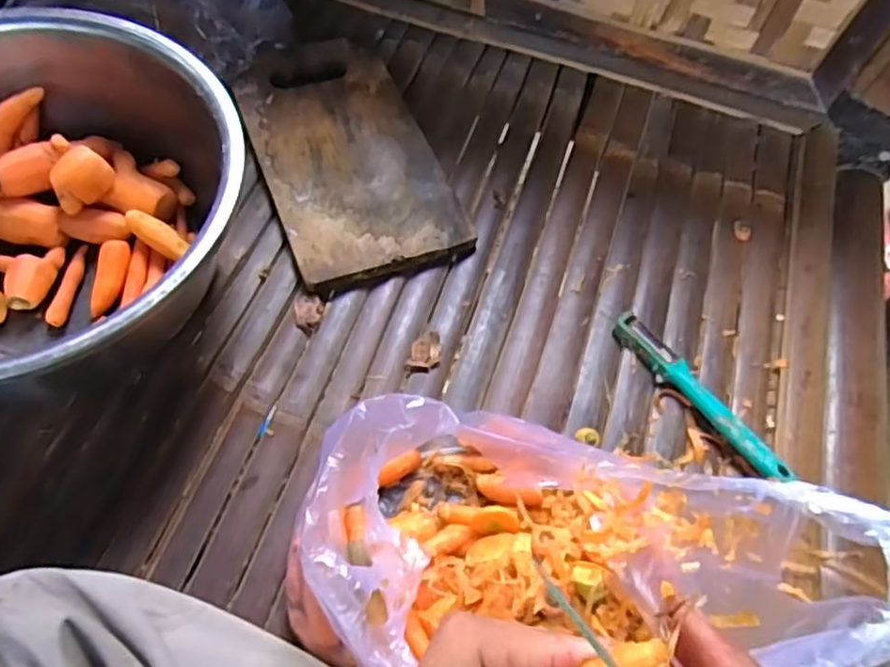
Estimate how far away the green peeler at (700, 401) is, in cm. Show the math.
Edge pixels: (617, 318), (791, 480)
Real size ≈ 18.4 cm
Size in pixels = sqrt((791 - 617)^2 + (480 - 318)^2) = 238 px
Focal length ≈ 670 px
Depth = focal length * real size / size in pixels = 670 * 18.4 / 238 = 51.8 cm
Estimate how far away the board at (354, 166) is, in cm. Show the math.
Edge pixels: (308, 42), (395, 272)
Real size ≈ 23.0 cm
Size in pixels = sqrt((395 - 308)^2 + (272 - 42)^2) = 246 px
Depth = focal length * real size / size in pixels = 670 * 23.0 / 246 = 62.6 cm
